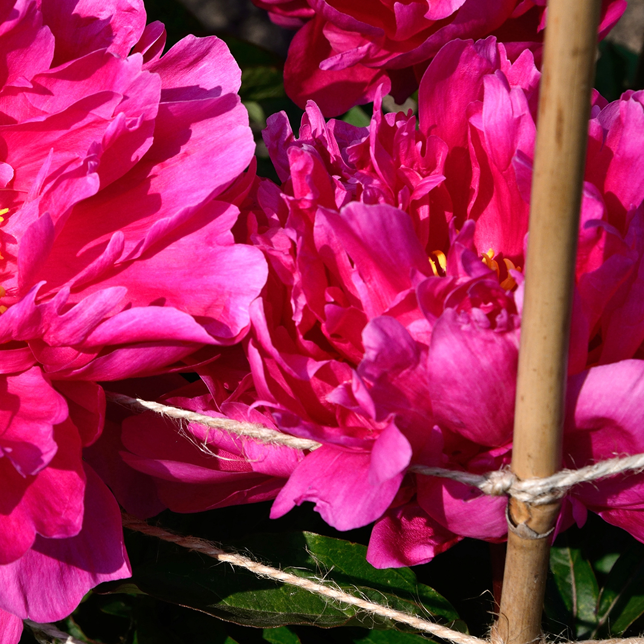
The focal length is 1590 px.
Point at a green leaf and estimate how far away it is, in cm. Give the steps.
Pixel: (274, 595)
Edges: (132, 569), (456, 610)
Apparent span = sqrt((456 - 132)^2 + (610 - 569)^2) = 327 px
True span ≈ 7.9 cm
Distance from the camera = focal length * true span / apparent span = 1590 * 7.9 / 327 = 38.4 cm
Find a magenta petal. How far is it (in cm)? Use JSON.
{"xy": [59, 564], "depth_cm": 33.9}
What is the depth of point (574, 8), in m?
0.285
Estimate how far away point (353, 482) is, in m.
0.321
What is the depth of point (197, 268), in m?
0.335
